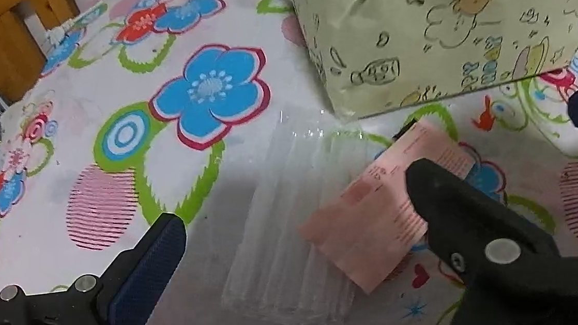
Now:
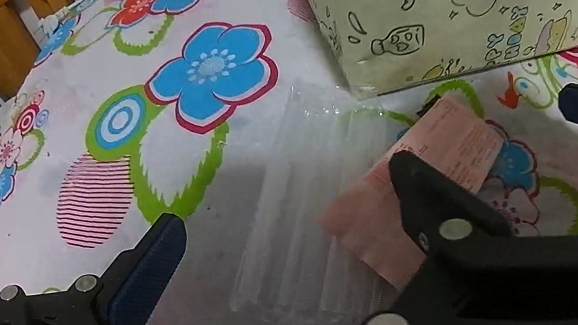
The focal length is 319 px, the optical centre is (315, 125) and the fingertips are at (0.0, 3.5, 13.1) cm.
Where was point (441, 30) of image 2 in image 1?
[415, 62]
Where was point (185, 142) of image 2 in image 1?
[185, 157]
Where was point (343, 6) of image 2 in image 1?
[326, 42]
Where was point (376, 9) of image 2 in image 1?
[354, 46]
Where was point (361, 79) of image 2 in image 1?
[344, 105]
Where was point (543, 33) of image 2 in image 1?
[519, 59]
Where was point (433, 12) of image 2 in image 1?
[407, 47]
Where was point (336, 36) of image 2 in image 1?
[322, 65]
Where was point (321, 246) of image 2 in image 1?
[302, 253]
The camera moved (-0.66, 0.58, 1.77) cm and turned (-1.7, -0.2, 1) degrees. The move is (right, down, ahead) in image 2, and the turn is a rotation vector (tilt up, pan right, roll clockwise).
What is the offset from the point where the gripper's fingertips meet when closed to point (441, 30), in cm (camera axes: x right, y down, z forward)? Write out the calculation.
Match in image 1: (415, 62)
Lens distortion: too large to triangulate
Depth by eye ≈ 12.6 cm
Right of the camera ≈ 5.4 cm
Down from the camera ≈ -4.1 cm
Offset = (right, down, depth) − fingertips = (5.4, -4.1, 12.6) − (0.0, 3.5, 13.1) = (5.4, -7.6, -0.5) cm
If I closed now, would that point be between the fingertips? no
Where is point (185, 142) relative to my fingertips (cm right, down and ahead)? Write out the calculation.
Match in image 1: (185, 157)
Lens distortion: small
Without the rotation = (185, 157) rotated by (1.7, 0.2, -1) degrees = (187, 150)
Disparity in y = 150 − 142 = 8 px, too small to triangulate
Depth by eye ≈ 15.3 cm
Right of the camera ≈ -6.6 cm
Down from the camera ≈ 0.9 cm
Offset = (right, down, depth) − fingertips = (-6.6, 0.9, 15.3) − (0.0, 3.5, 13.1) = (-6.6, -2.6, 2.2) cm
If I closed now, would that point be between the fingertips? no
